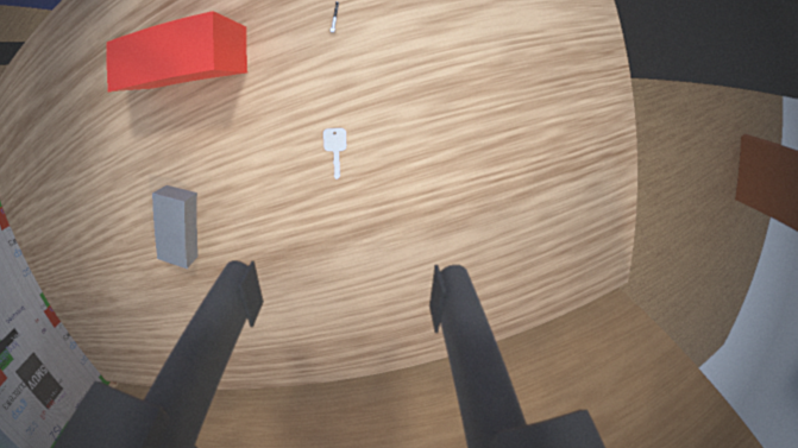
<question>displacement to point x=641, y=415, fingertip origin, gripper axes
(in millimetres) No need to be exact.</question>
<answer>343mm right; 267mm down; 10mm forward</answer>
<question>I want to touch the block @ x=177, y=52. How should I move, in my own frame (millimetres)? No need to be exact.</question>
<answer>148mm left; 98mm up; 144mm forward</answer>
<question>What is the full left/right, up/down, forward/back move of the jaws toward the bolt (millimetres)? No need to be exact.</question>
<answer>26mm left; 123mm up; 219mm forward</answer>
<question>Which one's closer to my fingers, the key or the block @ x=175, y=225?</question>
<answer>the key</answer>
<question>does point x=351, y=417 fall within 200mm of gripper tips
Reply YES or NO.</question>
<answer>NO</answer>
